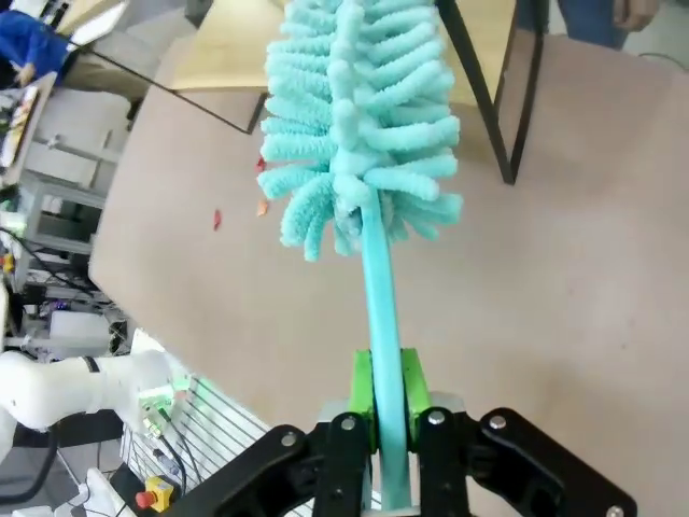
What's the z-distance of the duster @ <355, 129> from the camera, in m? Approximately 0.129 meters.
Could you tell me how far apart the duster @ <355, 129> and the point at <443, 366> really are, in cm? 29.8 centimeters
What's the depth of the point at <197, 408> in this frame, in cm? Around 70.7 centimeters.
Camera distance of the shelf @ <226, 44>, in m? It's 0.340 meters away.
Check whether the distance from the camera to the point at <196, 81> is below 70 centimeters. Yes
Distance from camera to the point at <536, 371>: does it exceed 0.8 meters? No
